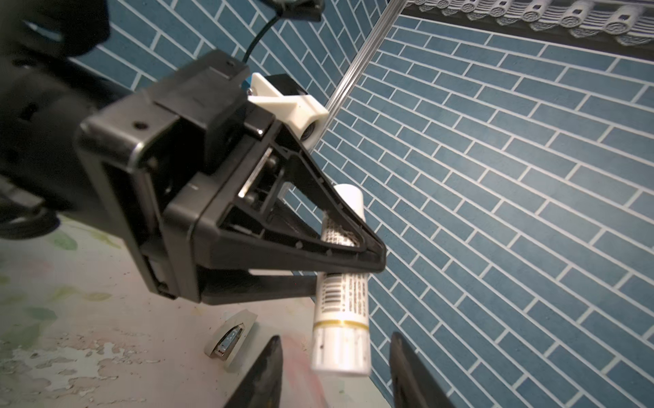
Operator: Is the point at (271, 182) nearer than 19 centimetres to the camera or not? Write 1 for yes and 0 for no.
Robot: 1
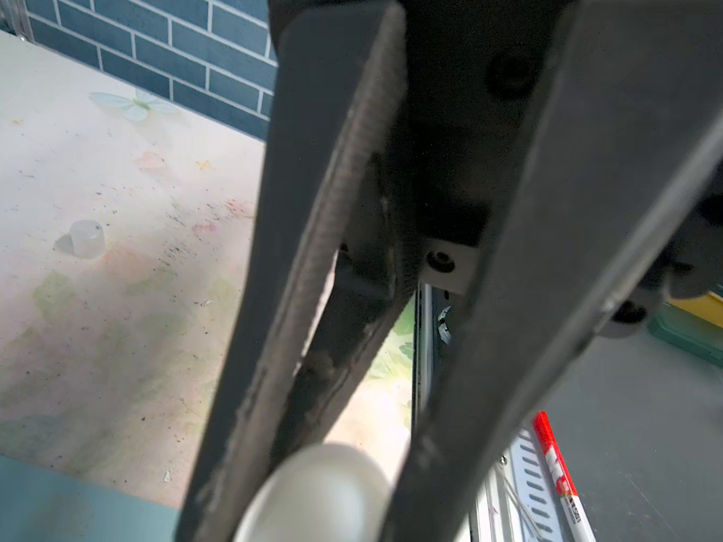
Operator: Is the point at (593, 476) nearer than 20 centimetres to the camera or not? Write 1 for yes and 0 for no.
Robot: 0
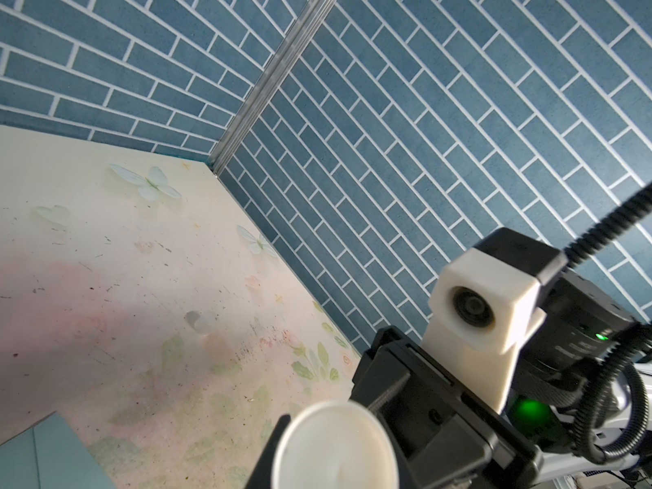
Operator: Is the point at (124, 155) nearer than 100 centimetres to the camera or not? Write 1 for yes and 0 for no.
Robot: 1
